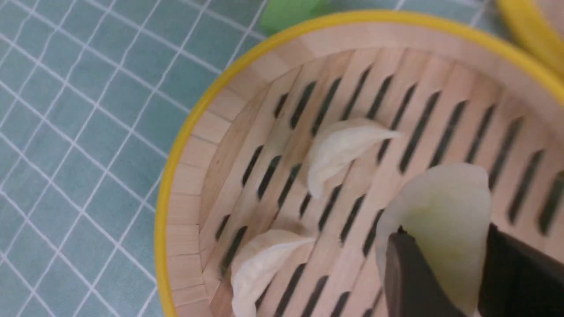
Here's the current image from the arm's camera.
Tell which is farther away: the point at 513,133 or the point at 344,116. -> The point at 344,116
Could you tell me how far apart the point at 138,195 and the point at 404,30 really are? -> 9.2 inches
Estimate how far from the lens the point at 438,145 is. -> 9.0 inches
